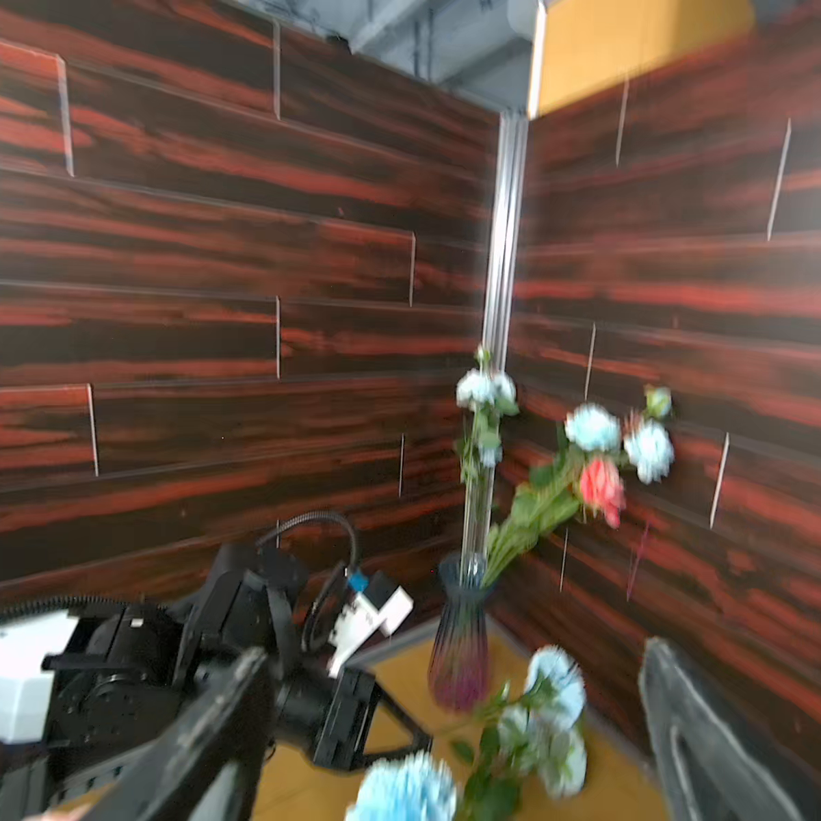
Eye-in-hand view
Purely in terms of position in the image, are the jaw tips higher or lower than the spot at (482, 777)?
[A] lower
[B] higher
B
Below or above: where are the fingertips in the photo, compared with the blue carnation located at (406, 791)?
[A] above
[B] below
A
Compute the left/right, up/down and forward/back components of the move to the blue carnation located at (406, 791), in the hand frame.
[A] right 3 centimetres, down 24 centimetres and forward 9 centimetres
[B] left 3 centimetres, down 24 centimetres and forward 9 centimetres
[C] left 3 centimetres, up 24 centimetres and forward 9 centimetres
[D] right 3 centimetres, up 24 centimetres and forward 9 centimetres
B
